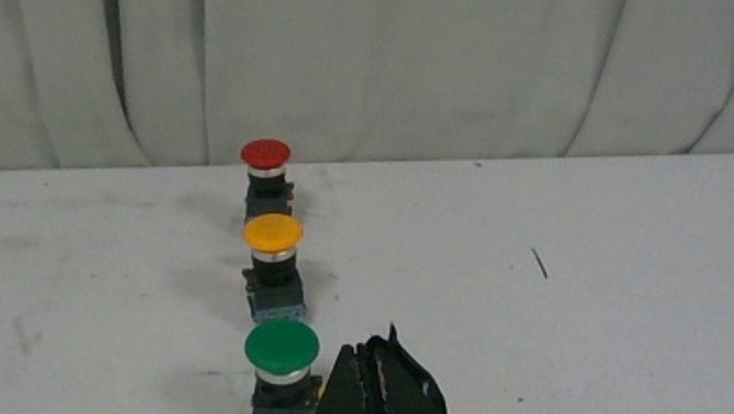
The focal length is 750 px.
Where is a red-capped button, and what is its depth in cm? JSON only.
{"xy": [263, 154], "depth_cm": 56.9}
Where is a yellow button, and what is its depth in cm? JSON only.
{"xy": [270, 231], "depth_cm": 47.3}
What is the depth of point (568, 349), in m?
0.48
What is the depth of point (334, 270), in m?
0.57
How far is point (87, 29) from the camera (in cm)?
61.1
